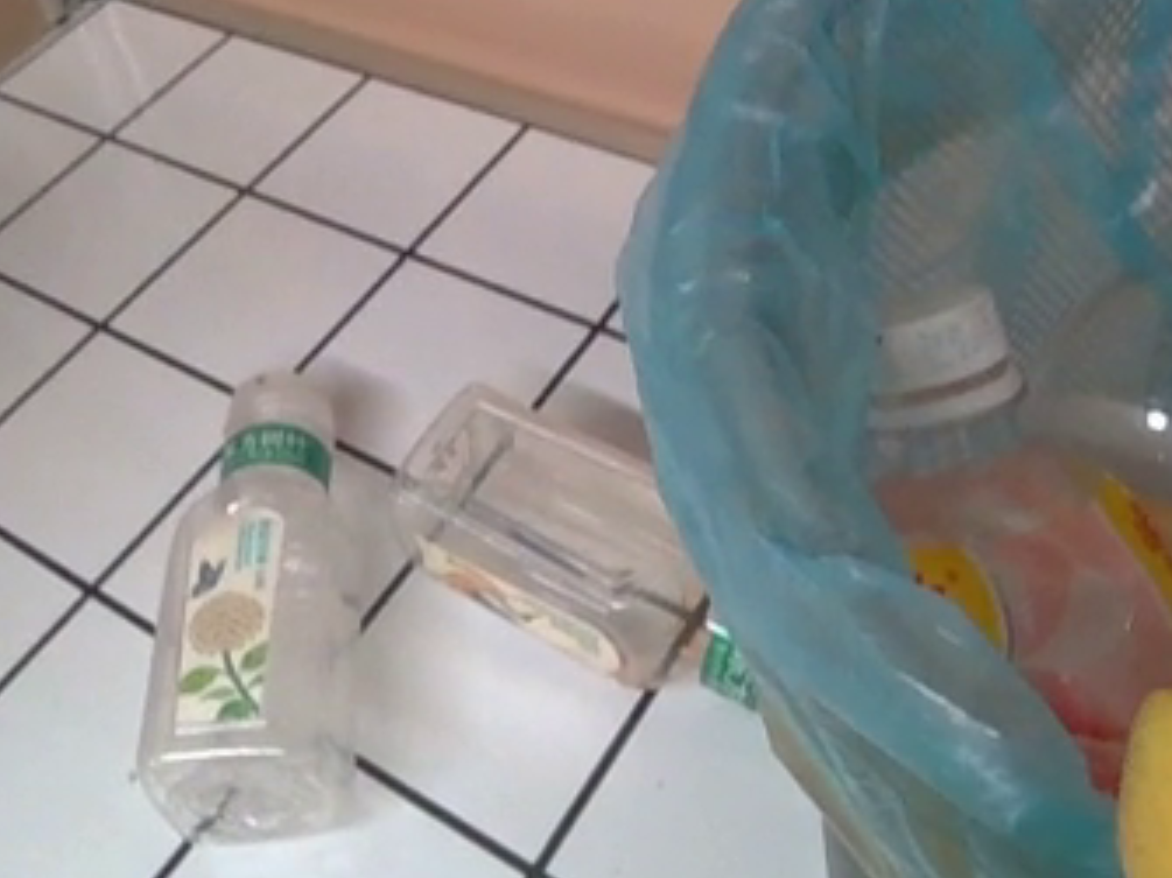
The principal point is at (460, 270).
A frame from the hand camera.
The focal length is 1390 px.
Relative to the camera, where is the white-capped bottle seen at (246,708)? Axes are x right, y down, z forward; units are inches.
-2.5, 5.1, 15.9
